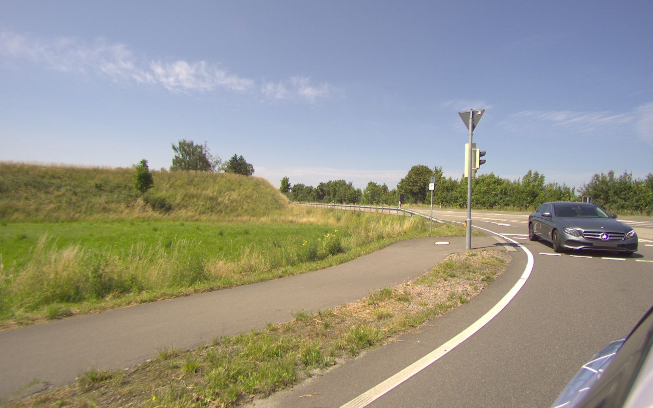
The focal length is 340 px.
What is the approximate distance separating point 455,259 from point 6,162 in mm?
48995

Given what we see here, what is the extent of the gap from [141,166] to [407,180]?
5388cm

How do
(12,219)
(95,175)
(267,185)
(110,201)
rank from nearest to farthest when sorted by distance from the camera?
(12,219)
(110,201)
(95,175)
(267,185)

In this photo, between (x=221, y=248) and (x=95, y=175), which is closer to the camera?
(x=221, y=248)

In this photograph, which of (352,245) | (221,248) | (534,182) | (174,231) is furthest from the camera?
(534,182)

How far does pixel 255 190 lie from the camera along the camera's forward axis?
56.9m

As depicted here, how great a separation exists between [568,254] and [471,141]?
4.53 meters

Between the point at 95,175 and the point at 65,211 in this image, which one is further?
the point at 95,175

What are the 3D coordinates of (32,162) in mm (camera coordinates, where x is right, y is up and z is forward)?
(-33863, 4219, 39454)

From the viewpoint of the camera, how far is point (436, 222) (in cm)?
2177

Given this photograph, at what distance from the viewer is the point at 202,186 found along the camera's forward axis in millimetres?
49740

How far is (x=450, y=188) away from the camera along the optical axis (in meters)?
65.5

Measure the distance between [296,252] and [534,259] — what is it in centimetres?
639

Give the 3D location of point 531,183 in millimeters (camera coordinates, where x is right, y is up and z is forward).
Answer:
(30044, 2311, 48522)

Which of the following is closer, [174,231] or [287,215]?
[174,231]

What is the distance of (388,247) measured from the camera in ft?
40.3

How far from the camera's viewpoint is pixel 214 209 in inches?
1825

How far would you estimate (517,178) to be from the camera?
5175cm

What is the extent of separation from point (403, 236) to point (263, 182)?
168 feet

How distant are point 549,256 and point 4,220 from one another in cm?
4224

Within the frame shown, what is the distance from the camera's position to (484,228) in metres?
17.7

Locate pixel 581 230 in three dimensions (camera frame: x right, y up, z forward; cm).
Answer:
(731, -83, 952)

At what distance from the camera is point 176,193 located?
45827 millimetres
